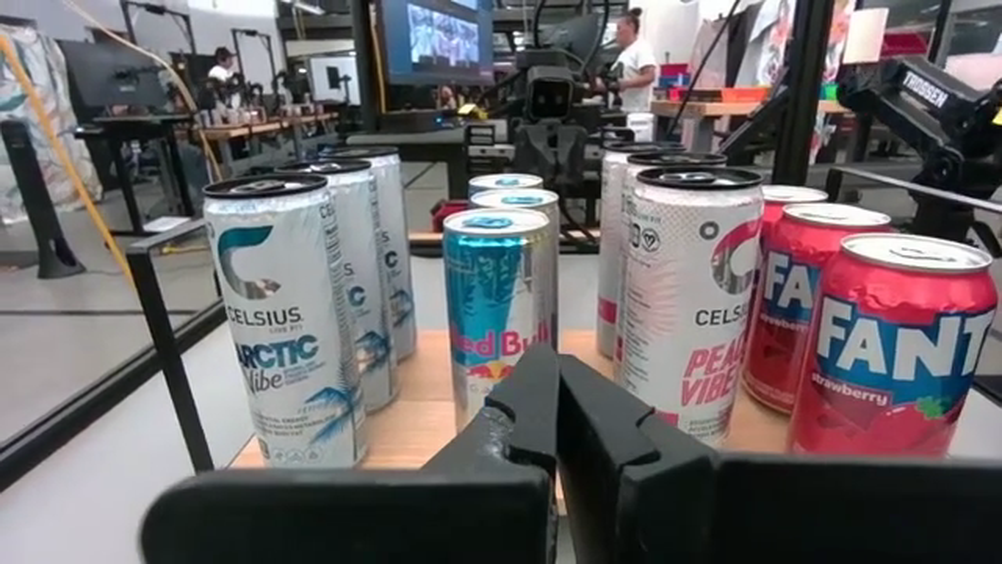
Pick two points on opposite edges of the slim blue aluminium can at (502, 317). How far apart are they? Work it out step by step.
Physical size ≈ 5.1 cm
Edges: (449, 319), (549, 316)
Apparent size = √((549 - 449)² + (319 - 316)²) = 100 px
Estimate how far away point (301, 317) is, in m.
0.240
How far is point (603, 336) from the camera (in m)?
0.399
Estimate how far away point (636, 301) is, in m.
0.247
